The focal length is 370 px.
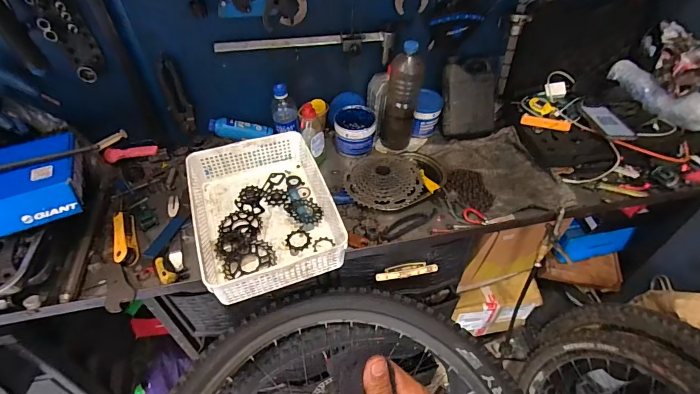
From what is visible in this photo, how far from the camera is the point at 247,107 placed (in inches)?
35.05

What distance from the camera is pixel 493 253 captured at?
953 mm

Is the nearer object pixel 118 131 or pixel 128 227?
pixel 128 227

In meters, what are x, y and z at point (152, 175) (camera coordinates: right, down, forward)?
(-0.472, -0.053, 0.892)

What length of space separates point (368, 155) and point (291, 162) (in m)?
0.192

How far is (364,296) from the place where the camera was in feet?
2.592

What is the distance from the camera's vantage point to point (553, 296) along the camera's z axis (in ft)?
3.992

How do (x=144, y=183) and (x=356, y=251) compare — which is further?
(x=144, y=183)

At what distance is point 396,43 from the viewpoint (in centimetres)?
86.6

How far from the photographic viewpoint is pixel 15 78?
70.9cm

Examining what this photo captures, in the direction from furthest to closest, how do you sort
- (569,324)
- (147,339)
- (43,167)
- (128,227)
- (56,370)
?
(147,339) > (569,324) > (56,370) > (128,227) > (43,167)

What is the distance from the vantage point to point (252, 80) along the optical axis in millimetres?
852

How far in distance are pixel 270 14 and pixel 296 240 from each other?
462mm

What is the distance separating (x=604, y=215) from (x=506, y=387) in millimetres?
631

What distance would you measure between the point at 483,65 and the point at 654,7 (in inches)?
18.29

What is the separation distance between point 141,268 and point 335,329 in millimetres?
402

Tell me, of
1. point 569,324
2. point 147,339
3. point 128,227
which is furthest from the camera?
point 147,339

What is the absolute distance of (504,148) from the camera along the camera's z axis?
3.142ft

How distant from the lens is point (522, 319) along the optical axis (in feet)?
3.864

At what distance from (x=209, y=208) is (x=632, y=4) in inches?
44.24

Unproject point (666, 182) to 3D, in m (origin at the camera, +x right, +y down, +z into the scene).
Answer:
(0.712, -0.034, 0.839)

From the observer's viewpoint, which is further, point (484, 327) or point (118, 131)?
point (484, 327)

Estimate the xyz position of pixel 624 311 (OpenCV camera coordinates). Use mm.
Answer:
(719, 300, 977)
